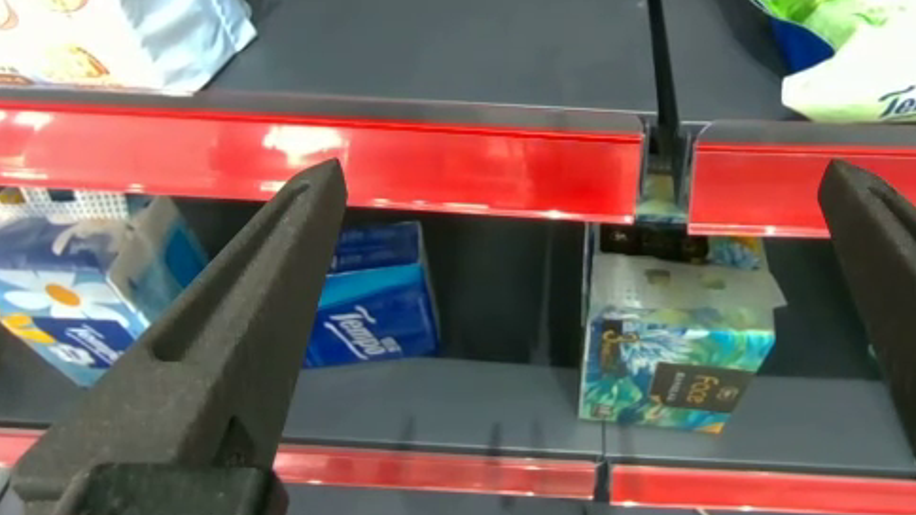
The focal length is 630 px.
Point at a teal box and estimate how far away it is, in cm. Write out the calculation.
Position in the image: (678, 317)
Edges: (585, 326), (773, 338)
Size in the image = sqrt((773 - 585)^2 + (338 - 326)^2) = 188 px
Physical size: about 13.4 cm
Depth = focal length * physical size / size in the image = 630 * 13.4 / 188 = 44.9 cm
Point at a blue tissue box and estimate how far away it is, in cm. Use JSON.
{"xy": [375, 317], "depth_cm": 56.4}
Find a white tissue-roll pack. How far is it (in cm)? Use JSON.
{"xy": [86, 0], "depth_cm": 20.9}
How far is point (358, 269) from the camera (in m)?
0.525
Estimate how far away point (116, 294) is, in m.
0.476
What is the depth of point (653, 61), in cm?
30.0
